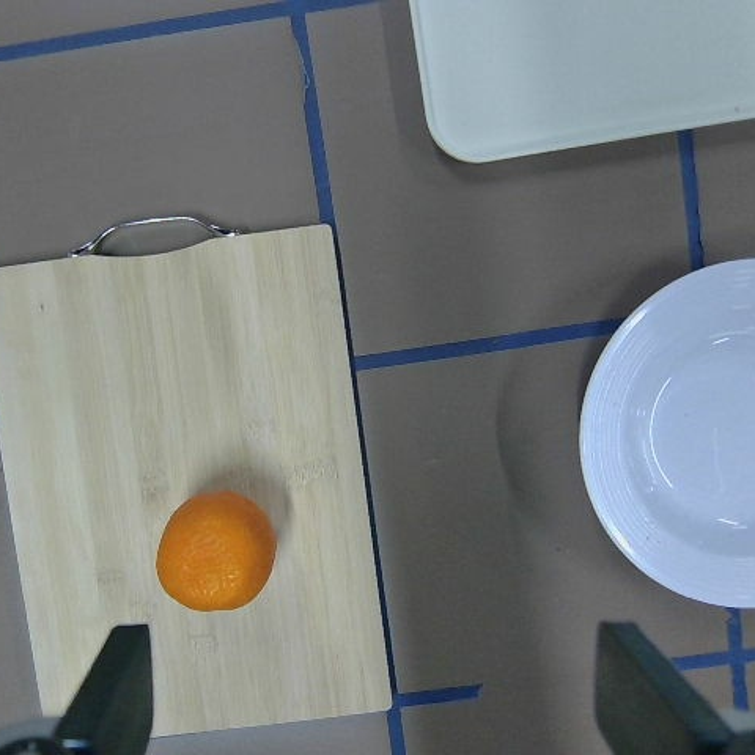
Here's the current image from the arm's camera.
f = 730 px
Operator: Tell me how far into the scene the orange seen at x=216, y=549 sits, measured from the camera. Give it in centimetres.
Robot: Roughly 42.1 centimeters.
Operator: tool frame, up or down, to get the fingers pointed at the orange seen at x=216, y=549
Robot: It's down in the gripper's frame.
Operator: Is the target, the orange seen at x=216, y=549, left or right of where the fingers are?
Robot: I'm going with left.
